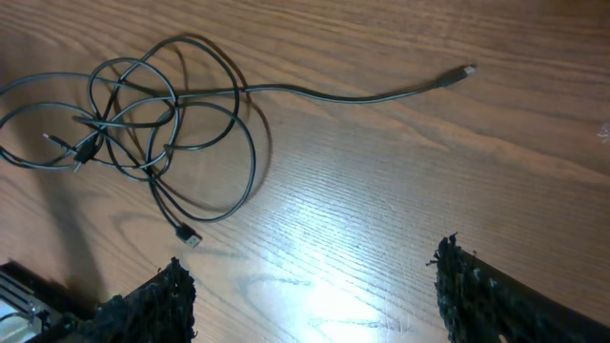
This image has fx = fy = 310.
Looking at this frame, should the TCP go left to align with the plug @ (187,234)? yes
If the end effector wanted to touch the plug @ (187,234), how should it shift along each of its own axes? left 0.147 meters, down 0.166 meters and forward 0.249 meters
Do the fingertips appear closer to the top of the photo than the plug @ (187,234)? no
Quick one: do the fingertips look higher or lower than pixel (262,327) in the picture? higher
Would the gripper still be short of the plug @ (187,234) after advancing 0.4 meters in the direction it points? no
